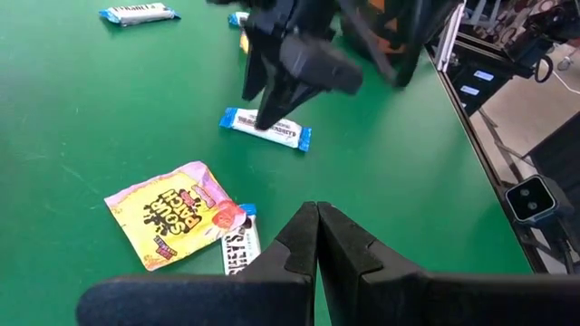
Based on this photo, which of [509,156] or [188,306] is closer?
[188,306]

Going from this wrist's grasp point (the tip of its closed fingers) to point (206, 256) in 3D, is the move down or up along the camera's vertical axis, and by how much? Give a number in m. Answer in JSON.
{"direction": "down", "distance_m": 0.048}

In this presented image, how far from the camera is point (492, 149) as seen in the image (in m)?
2.039

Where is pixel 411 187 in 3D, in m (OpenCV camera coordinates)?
(0.135, 0.025, 0.328)

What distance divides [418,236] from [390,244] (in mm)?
36

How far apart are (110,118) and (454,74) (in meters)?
0.690

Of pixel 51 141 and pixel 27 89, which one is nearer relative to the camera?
pixel 51 141

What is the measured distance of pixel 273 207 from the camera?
26.0cm

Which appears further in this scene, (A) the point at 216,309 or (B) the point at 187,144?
(B) the point at 187,144

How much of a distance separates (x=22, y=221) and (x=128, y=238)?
0.068 m

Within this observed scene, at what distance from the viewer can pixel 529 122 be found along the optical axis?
2.479 metres

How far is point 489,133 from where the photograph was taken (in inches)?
86.22

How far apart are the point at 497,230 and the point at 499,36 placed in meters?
2.816

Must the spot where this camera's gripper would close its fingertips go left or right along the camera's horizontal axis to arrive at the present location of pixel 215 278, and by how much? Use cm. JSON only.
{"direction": "left", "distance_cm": 1.9}

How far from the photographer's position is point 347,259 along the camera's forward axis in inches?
2.63

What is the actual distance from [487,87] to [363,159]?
542mm

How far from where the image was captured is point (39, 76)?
0.274 m

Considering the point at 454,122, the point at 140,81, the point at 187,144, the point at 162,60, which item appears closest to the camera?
the point at 187,144

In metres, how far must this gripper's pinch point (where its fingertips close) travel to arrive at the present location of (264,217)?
0.148

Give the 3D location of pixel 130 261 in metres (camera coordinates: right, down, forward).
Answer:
(-0.111, 0.066, 0.201)

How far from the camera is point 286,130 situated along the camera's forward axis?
31.2cm

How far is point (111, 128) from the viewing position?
262 millimetres

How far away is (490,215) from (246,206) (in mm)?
286

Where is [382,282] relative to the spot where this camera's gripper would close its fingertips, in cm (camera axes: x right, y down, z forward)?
(0.6, 0.1, -5.9)

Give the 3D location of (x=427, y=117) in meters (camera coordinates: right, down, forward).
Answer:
(0.200, -0.071, 0.431)

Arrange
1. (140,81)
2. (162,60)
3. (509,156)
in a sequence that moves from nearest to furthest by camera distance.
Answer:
(140,81)
(162,60)
(509,156)

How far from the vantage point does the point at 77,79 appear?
0.935ft
